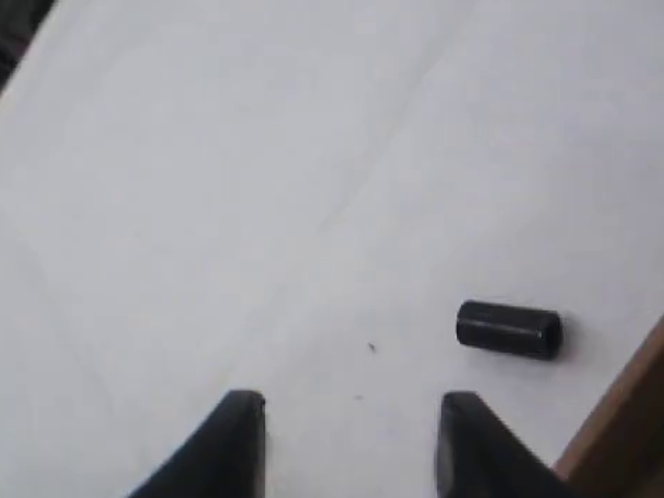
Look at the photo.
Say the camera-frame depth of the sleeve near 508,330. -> 0.240 m.
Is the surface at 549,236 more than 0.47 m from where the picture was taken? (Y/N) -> N.
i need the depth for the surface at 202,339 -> 0.350 m.
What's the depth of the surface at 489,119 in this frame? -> 0.284 m.
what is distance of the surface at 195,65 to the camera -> 0.418 m.
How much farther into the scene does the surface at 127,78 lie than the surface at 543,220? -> 0.200 m.
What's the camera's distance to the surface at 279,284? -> 0.329 m.
